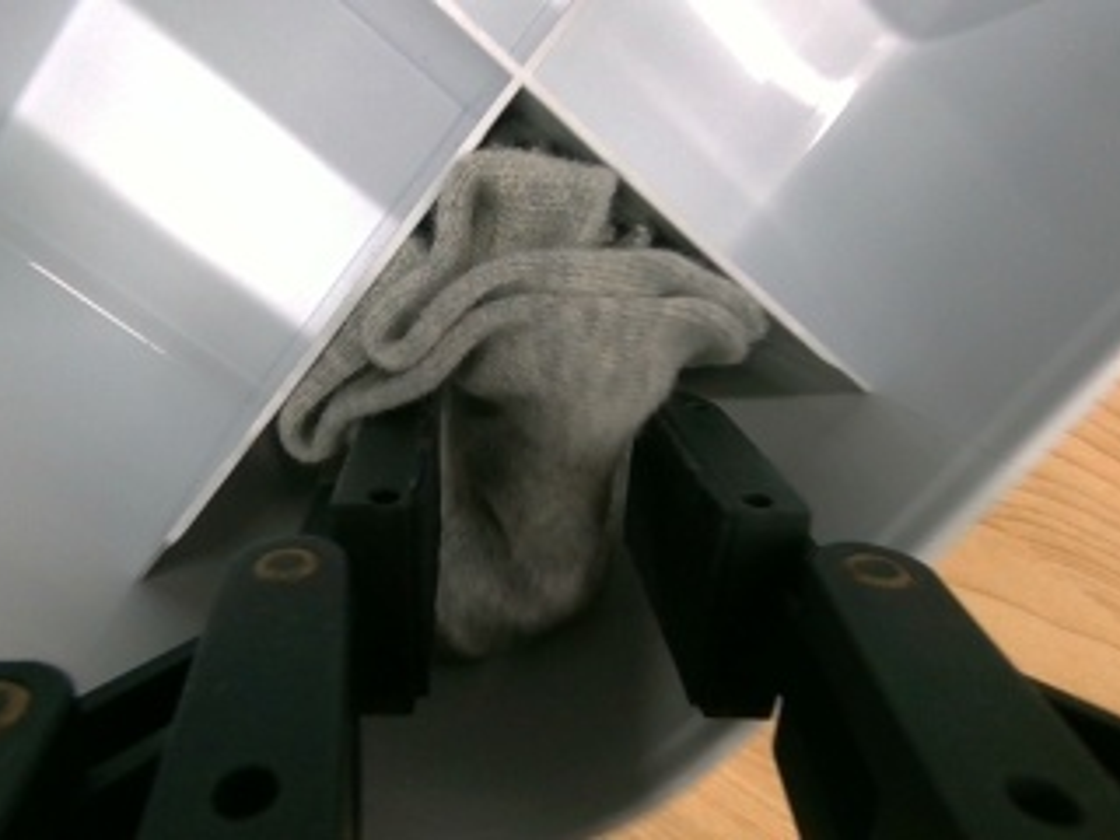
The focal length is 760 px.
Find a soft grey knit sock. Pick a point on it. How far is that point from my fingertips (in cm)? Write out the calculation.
Where the fingertips would meet: pixel (534, 463), depth ~ 11.2 cm
Soft grey knit sock: pixel (523, 316), depth ~ 8.6 cm
Ahead = object depth - fingertip depth = 8.6 - 11.2 = -2.6 cm
Right of the fingertips ~ -0.3 cm
Down from the fingertips ~ -1.8 cm
Total distance = sqrt(ahead**2 + right**2 + down**2) = sqrt((-2.6)**2 + (-0.3)**2 + (-1.8)**2) = 3.2 cm
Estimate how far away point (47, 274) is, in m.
0.136
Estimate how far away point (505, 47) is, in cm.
13.1
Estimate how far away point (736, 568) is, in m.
0.073
